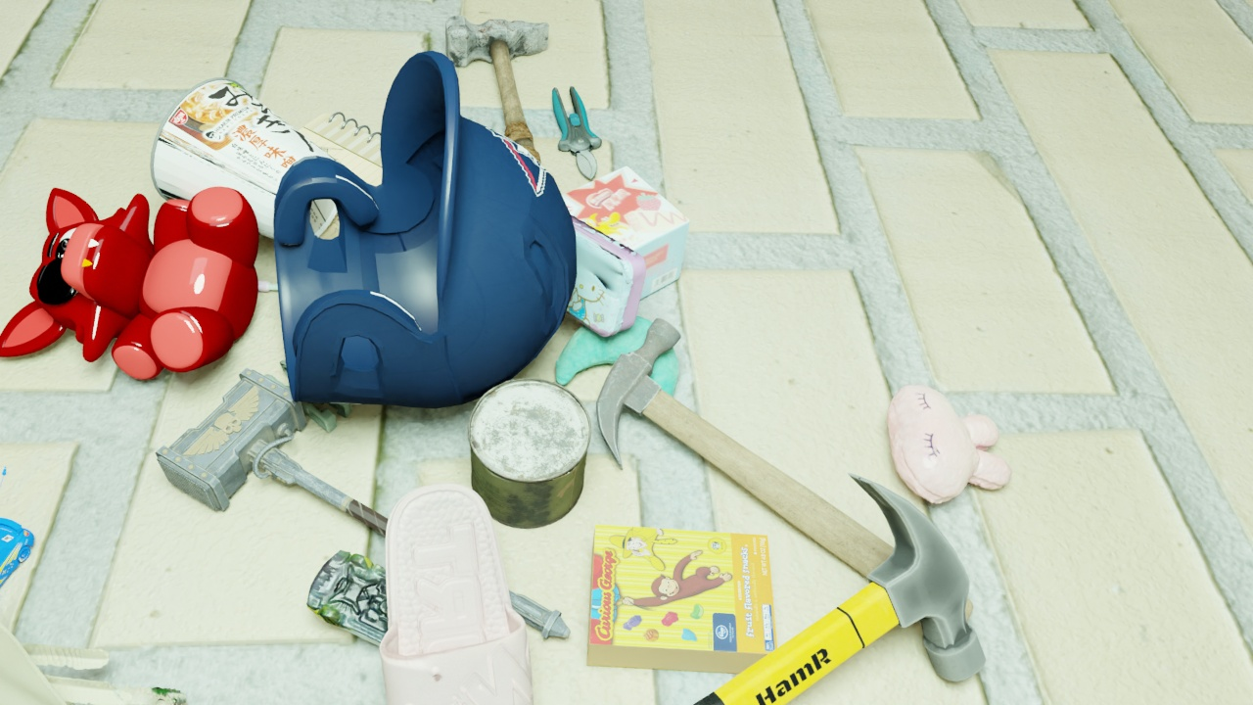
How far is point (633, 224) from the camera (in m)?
0.792
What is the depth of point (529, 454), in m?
0.646
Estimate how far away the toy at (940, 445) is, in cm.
74.0
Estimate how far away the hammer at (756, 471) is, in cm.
70.4
